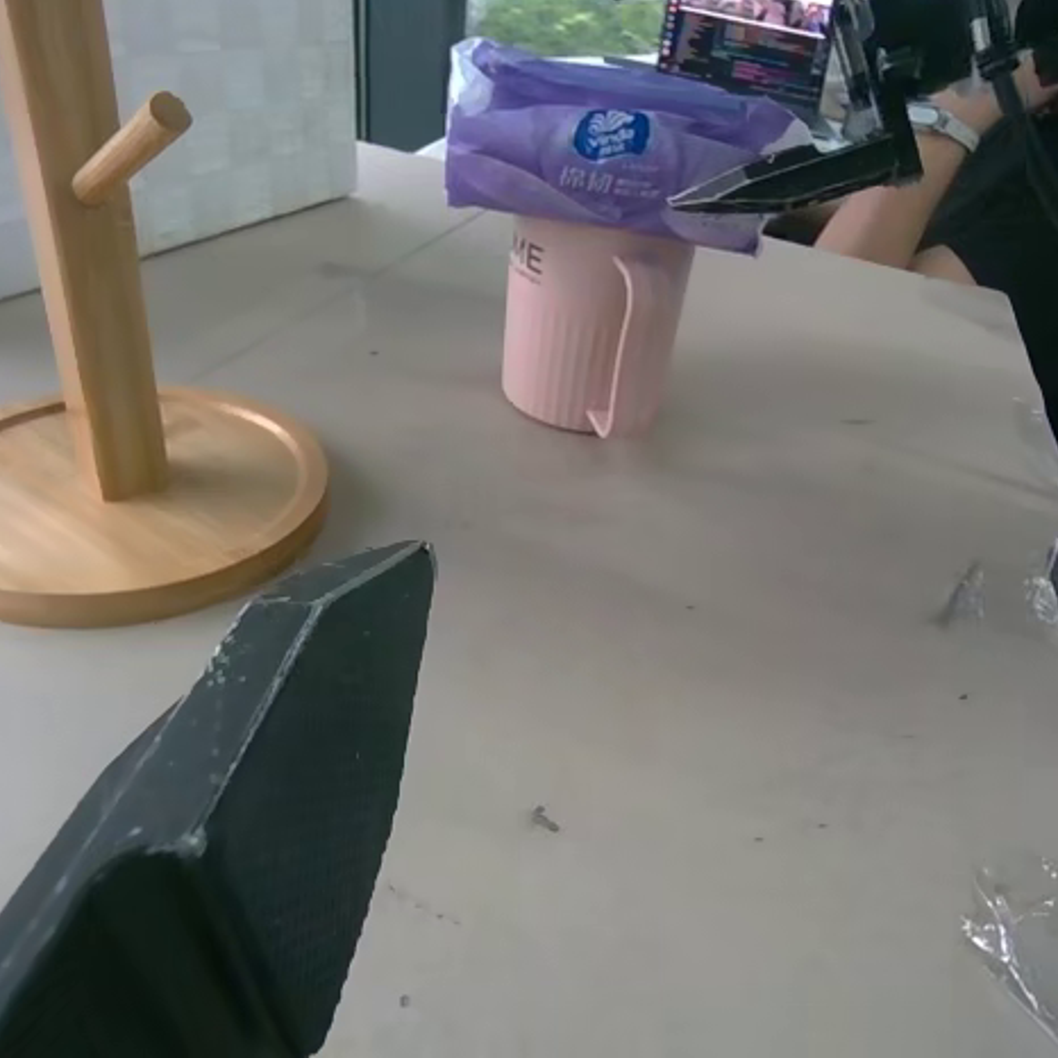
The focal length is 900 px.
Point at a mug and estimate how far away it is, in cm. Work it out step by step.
Position in the image: (591, 330)
Edges: (506, 316), (674, 344)
Apparent size = √((674 − 506)² + (344 − 316)²) = 170 px
Actual size ≈ 7.4 cm
Depth = focal length × actual size / apparent size = 900 × 7.4 / 170 = 39.2 cm
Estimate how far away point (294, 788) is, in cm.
6.6
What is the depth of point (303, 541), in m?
0.295
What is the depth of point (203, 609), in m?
0.269
